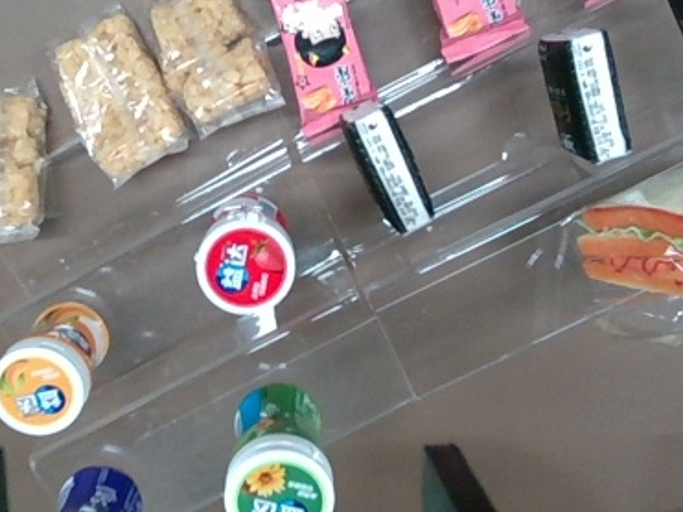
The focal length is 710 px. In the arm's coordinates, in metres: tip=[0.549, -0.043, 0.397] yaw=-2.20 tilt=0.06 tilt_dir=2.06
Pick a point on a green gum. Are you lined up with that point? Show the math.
Green gum: pixel (280, 466)
Where the gripper would land: (260, 230)
Gap right in the image ≈ 0.009 m
Gap up in the image ≈ -0.106 m
Image right, in the arm's axes = (cos(yaw), sin(yaw)) = (cos(-2.20), sin(-2.20)) = (-0.589, -0.808)
Image up, in the arm's axes = (-sin(yaw), cos(yaw)) = (0.808, -0.589)
Move = gap right · image right + gap up · image up = 0.009 · (-0.589, -0.808) + (-0.106) · (0.808, -0.589) = (-0.091, 0.055) m
New position = tip + move = (0.549, -0.043) + (-0.091, 0.055) = (0.458, 0.012) m
Length of the move = √((-0.091)² + 0.055²) = 0.106 m
Lined up (within 0.02 m)? 0.106 ≥ 0.02, so no
